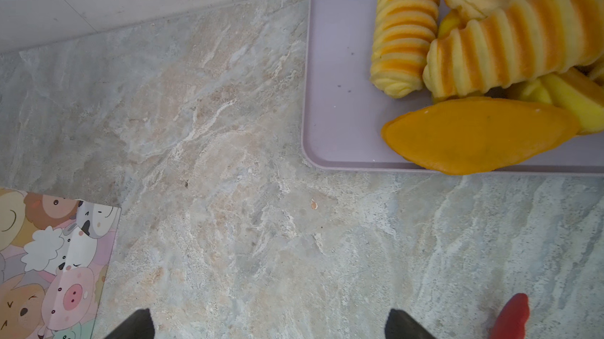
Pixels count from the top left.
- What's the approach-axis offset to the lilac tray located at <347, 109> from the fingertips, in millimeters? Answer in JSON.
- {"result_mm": 250}
